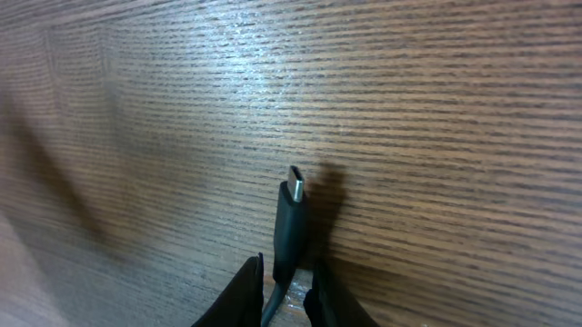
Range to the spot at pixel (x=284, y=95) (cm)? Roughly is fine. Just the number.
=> 9
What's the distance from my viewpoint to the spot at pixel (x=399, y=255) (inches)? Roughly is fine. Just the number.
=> 3
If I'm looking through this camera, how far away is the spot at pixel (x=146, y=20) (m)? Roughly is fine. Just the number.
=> 0.10
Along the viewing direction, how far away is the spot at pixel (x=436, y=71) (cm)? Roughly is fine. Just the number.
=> 7
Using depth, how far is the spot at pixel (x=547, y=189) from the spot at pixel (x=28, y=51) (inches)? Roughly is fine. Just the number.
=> 8
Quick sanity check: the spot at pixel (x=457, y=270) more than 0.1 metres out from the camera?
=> no
